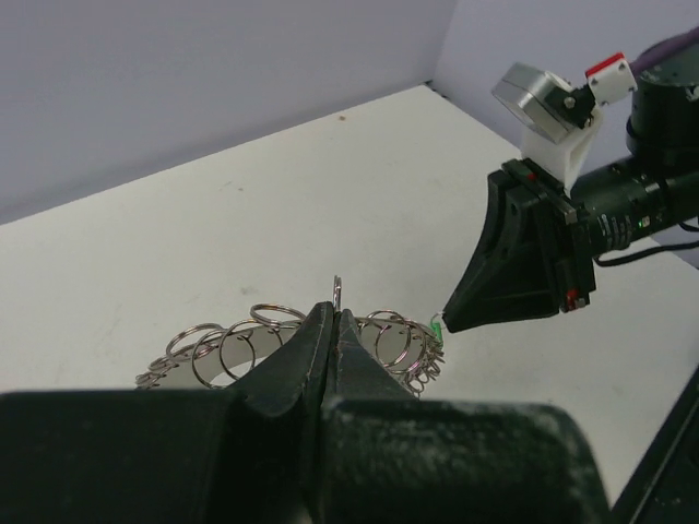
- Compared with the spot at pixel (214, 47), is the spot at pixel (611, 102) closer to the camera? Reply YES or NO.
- YES.
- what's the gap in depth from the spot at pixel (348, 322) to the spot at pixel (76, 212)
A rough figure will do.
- 45 cm.
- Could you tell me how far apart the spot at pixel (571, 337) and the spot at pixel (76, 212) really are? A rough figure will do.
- 69 cm.
